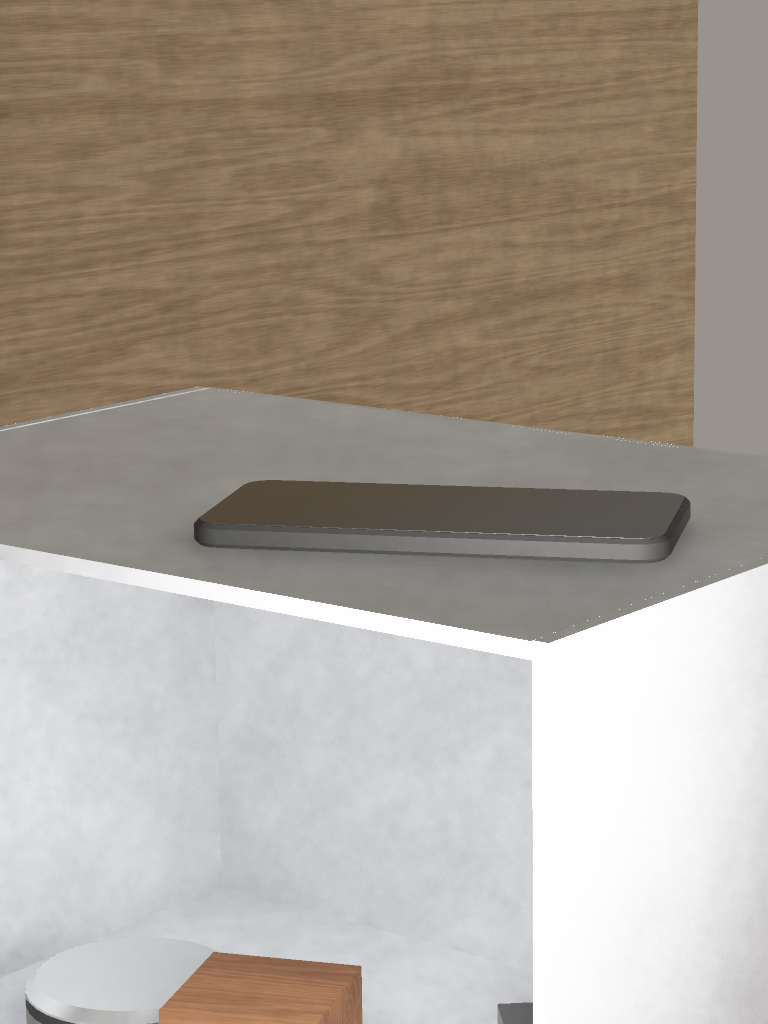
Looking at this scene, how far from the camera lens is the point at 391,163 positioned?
5.530 m

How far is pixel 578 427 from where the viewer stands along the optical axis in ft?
19.982

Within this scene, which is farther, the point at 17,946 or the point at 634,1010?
the point at 17,946

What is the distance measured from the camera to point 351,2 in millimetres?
5383

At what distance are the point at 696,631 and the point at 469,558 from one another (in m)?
0.084

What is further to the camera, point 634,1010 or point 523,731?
point 523,731

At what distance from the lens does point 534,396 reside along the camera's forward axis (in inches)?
234.77

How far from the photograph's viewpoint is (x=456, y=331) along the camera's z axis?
5745 millimetres

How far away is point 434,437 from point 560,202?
16.113 ft

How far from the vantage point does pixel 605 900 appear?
2.649 feet

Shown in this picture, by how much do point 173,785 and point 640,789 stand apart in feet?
1.456

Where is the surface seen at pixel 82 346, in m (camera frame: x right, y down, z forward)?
(-0.557, -0.306, 4.993)

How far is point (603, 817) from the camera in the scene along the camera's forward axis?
80.1cm

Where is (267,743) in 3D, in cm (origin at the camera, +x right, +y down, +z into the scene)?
(-5.3, 10.5, 122.3)

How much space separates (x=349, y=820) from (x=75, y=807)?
0.400 feet

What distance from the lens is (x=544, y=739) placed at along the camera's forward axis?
2.538 ft

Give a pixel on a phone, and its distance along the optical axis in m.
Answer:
(447, 521), 0.891 m

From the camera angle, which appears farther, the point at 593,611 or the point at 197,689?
the point at 197,689
